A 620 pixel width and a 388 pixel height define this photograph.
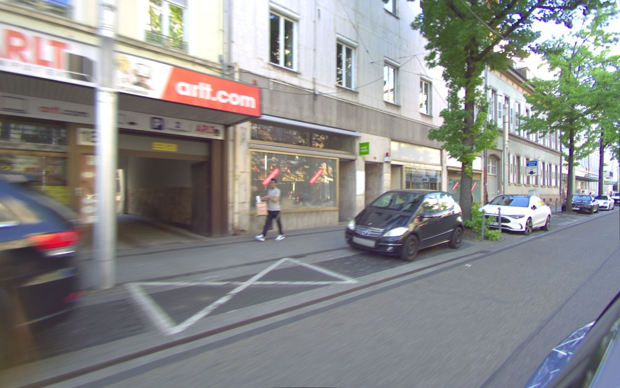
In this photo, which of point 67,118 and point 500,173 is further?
point 500,173

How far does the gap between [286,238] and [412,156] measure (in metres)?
10.1

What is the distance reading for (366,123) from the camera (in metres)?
14.0

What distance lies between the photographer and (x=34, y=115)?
671 cm

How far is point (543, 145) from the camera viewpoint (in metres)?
33.1

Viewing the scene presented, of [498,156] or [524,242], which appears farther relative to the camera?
[498,156]

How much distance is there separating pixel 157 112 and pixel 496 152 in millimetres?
24736

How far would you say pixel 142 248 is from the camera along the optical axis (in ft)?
24.9

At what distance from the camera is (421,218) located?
25.2 ft

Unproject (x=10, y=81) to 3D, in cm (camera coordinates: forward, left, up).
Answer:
(581, 536, 189)

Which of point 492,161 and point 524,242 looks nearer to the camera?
point 524,242

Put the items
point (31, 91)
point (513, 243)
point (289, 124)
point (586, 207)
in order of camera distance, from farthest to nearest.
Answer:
point (586, 207) > point (289, 124) > point (513, 243) > point (31, 91)

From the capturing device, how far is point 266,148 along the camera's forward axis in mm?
10669

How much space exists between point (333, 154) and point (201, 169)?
5246 mm

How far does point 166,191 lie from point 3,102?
6821 mm

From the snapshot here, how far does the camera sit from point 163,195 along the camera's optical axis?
13.2 m

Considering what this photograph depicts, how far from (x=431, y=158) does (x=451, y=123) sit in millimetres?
5540

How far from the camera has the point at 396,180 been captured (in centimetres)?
1647

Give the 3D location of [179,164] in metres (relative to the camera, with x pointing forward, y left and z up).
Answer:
(11.92, 4.72, 0.92)

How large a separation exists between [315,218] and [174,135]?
18.8 ft

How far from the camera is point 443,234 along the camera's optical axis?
858 centimetres

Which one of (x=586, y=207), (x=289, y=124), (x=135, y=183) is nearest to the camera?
(x=289, y=124)

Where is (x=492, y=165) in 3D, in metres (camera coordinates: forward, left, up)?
(26.12, -15.21, 1.93)
